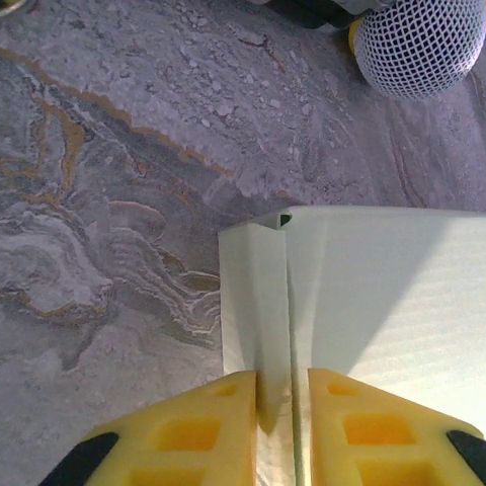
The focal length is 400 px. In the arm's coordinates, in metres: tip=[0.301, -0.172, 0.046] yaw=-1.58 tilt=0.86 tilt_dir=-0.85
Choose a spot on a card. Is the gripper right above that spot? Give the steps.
Card: at (430, 305)
Going straight down, the gripper lands at: (278, 393)
Gap right in the image ≈ 0.046 m
Gap up in the image ≈ 0.019 m
Image right, in the arm's axes = (cos(yaw), sin(yaw)) = (cos(-1.58), sin(-1.58)) = (-0.009, -1.000)
Image up, in the arm's axes = (-sin(yaw), cos(yaw)) = (1.000, -0.009)
Move = gap right · image right + gap up · image up = 0.046 · (-0.009, -1.000) + 0.019 · (1.000, -0.009) = (0.019, -0.046) m
New position = tip + move = (0.301, -0.172) + (0.019, -0.046) = (0.320, -0.218) m
Distance to move = √(0.019² + (-0.046)²) = 0.050 m
Lined up (within 0.02 m)? 0.050 ≥ 0.02, so no
